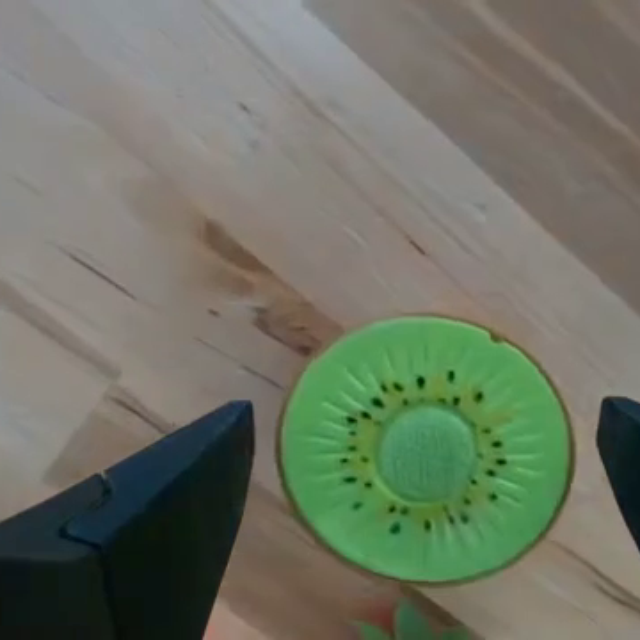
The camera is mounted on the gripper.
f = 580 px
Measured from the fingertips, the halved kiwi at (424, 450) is 13mm away.
